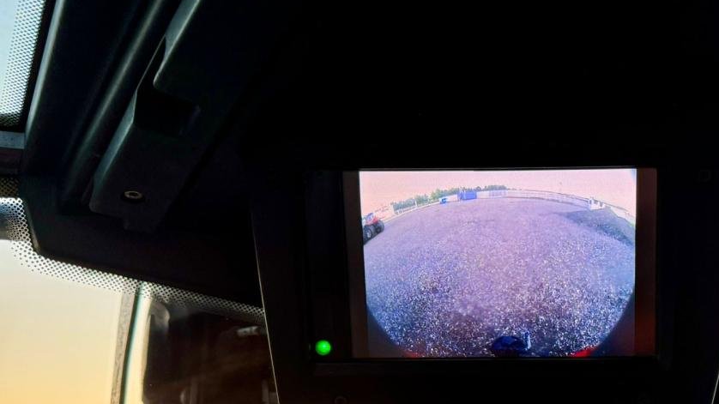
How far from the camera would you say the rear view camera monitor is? 26.6 in
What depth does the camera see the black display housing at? 27.0 in
